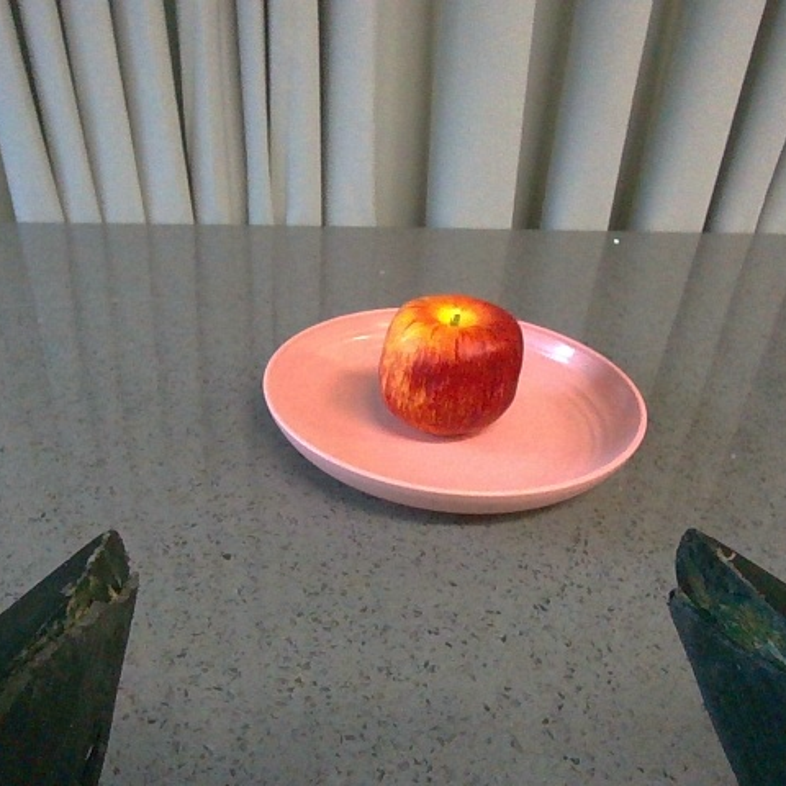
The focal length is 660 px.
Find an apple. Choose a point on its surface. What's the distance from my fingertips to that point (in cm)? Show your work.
Where the fingertips would meet: pixel (389, 539), depth ~ 10.2 cm
Apple: pixel (451, 364), depth ~ 29.9 cm
Forward = object depth - fingertip depth = 29.9 - 10.2 = 19.7 cm
Right of the fingertips ~ 4.5 cm
Down from the fingertips ~ -3.9 cm
Straight-line distance = sqrt(forward**2 + right**2 + down**2) = sqrt(19.7**2 + 4.5**2 + (-3.9)**2) = 20.6 cm
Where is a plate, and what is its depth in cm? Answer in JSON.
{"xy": [578, 442], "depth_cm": 33.0}
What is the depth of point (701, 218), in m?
0.719
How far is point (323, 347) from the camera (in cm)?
39.4
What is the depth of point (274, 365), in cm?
35.2
